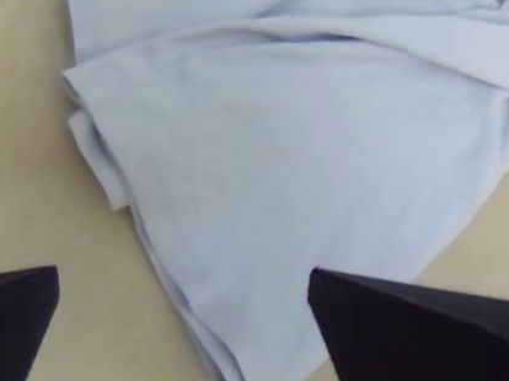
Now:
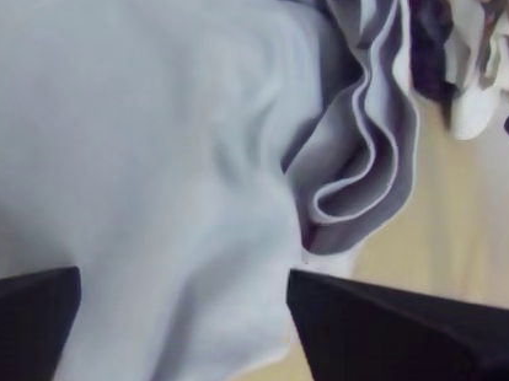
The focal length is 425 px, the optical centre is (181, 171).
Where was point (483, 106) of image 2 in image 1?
out of view
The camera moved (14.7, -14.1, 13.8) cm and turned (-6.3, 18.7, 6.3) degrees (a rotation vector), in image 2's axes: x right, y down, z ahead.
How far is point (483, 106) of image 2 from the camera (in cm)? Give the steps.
Same point in image 1: out of view, so can't triangulate
Estimated depth: about 41.6 cm
